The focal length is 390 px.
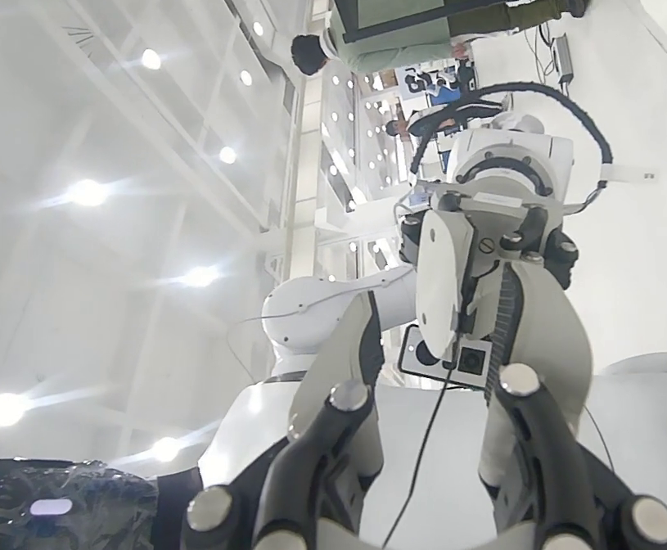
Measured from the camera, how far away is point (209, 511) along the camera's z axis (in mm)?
74

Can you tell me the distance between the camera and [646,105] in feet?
4.72

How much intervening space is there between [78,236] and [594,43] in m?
4.53

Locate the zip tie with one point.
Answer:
[418, 454]

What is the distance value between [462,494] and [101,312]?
4602mm

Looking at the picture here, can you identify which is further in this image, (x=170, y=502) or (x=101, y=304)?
(x=101, y=304)

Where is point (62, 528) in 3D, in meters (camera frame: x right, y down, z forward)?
(-0.260, 0.242, 0.398)

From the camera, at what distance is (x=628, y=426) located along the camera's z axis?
0.33m

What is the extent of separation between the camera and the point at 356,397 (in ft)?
0.30

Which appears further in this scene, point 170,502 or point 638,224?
point 638,224

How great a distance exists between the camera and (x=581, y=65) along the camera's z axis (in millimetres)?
2040

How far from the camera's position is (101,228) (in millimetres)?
4397

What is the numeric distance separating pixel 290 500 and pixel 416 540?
1.078ft

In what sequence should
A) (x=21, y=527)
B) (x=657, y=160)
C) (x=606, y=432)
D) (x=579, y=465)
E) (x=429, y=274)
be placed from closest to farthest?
(x=579, y=465), (x=429, y=274), (x=606, y=432), (x=21, y=527), (x=657, y=160)

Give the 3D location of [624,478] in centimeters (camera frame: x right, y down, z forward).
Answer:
(27.2, 19.2, 30.8)

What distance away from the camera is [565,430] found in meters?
0.07

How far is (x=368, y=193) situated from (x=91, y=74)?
355.8 centimetres

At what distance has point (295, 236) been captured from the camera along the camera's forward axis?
5.99 meters
